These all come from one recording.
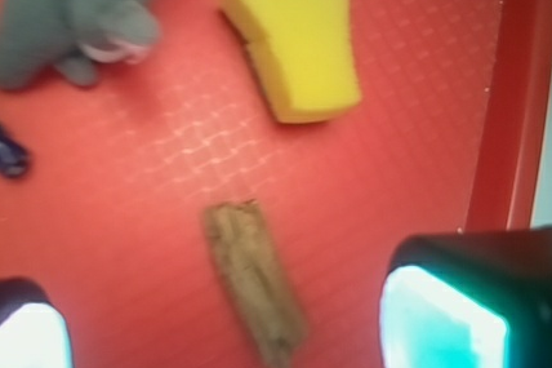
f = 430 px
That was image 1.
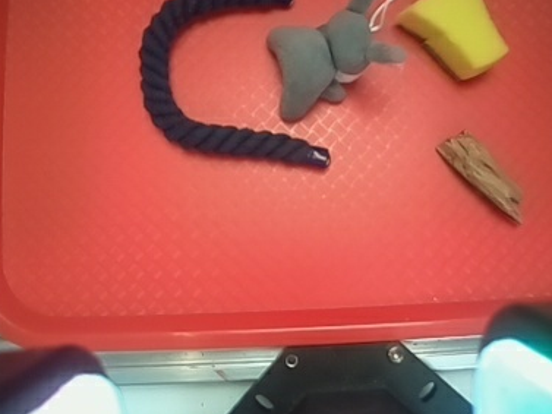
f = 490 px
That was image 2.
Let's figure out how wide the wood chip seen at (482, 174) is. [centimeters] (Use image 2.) I'd estimate 2.0 centimetres.
